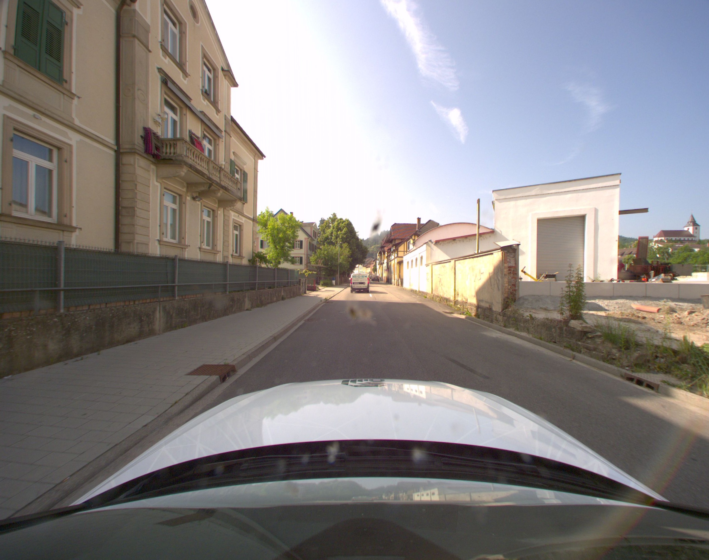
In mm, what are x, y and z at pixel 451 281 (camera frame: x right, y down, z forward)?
(4749, 166, 13687)

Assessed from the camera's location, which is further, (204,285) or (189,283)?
(204,285)

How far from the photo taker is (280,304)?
42.1 ft

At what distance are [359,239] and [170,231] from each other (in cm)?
4786

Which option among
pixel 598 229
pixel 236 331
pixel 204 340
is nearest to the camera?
pixel 204 340

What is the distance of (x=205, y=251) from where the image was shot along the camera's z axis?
1260 cm

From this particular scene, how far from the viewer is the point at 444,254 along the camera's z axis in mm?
19061

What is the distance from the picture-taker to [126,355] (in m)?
4.59

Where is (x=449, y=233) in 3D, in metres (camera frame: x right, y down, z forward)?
(10.41, -5.15, 30.68)

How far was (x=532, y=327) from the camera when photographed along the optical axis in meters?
7.05

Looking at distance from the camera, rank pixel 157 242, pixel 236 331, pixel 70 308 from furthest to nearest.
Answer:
pixel 157 242
pixel 236 331
pixel 70 308

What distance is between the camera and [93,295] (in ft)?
15.7

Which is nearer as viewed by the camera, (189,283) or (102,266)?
(102,266)

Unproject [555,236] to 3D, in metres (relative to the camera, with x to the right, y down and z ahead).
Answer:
(11.96, -2.52, 16.16)

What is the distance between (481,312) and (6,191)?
13.7 m

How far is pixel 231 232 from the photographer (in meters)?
16.1

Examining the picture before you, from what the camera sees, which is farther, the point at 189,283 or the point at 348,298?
the point at 348,298

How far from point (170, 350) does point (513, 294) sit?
30.7ft

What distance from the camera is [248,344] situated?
223 inches

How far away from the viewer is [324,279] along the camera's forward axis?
40.1 meters

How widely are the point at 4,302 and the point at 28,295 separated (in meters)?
0.27

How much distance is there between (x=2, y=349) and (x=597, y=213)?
71.4 feet

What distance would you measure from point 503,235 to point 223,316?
54.6ft
